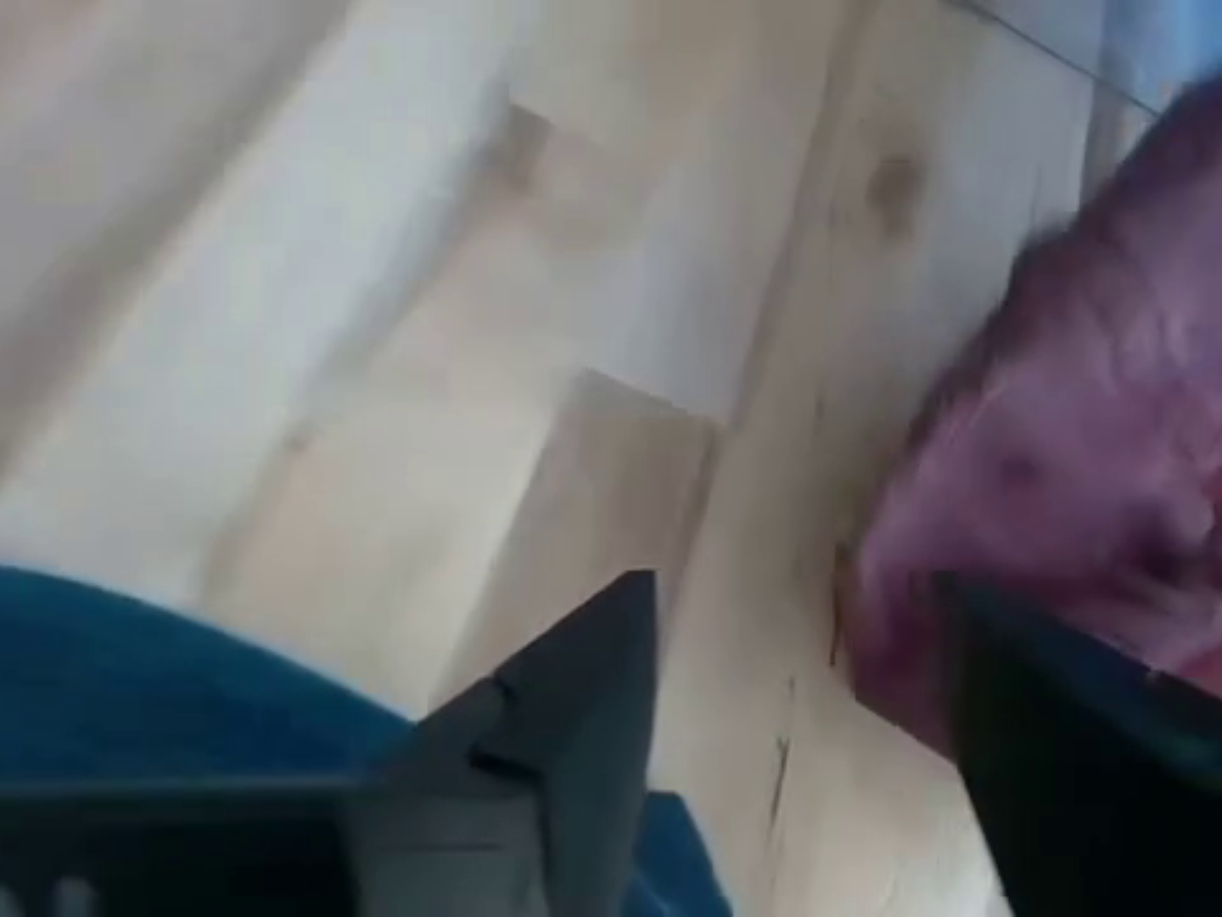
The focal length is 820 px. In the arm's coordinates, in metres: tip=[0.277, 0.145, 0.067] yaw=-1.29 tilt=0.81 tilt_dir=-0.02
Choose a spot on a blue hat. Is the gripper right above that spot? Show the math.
Blue hat: pixel (105, 689)
Spot straight below the gripper: (664, 683)
Error right in the picture: about -0.099 m
Error up in the picture: about -0.008 m
Picture right, in the arm's axes = (cos(yaw), sin(yaw)) = (cos(-1.29), sin(-1.29)) = (0.277, -0.961)
Picture up, in the arm's axes = (-sin(yaw), cos(yaw)) = (0.961, 0.277)
Move = error right * picture right + error up * picture up = -0.099 * (0.277, -0.961) + (-0.008) * (0.961, 0.277) = (-0.035, 0.093) m
Target = tip + move = (0.277, 0.145) + (-0.035, 0.093) = (0.242, 0.238) m
Length of the move = sqrt((-0.035)^2 + 0.093^2) = 0.099 m
Lined up (within 0.02 m)? 0.099 >= 0.02, so no
